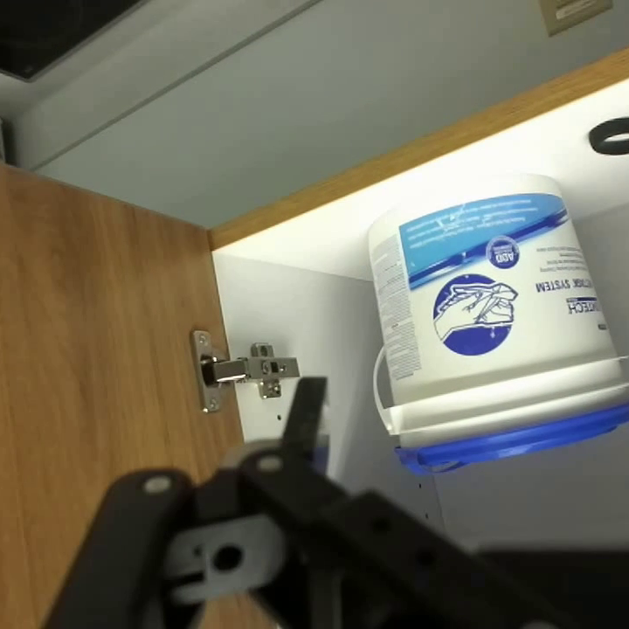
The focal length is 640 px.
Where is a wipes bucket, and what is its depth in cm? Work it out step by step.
Location: (499, 355)
Edge pixels: (437, 194), (523, 452)
Apparent size = sqrt((523 - 437)^2 + (452 - 194)^2) = 272 px
Real size ≈ 18.7 cm
Distance from the camera = focal length * real size / apparent size = 640 * 18.7 / 272 = 44.0 cm
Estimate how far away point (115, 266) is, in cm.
39.1
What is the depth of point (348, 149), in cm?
84.8
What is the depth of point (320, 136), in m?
0.871
